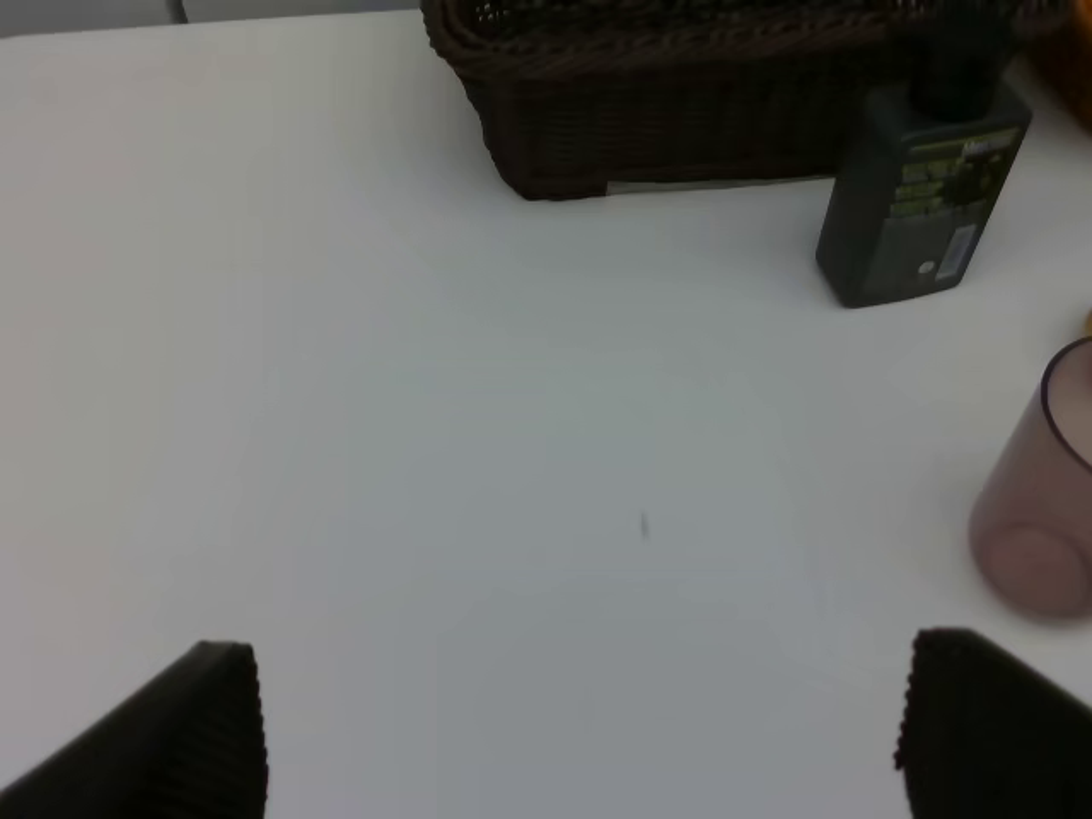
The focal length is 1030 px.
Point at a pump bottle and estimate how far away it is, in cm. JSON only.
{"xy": [923, 207], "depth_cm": 46.1}
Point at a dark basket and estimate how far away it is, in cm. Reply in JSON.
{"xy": [685, 103], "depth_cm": 50.5}
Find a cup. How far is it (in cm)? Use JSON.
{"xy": [1041, 512], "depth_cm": 36.0}
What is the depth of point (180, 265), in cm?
53.3
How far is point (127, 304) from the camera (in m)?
0.516
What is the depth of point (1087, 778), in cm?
8.6
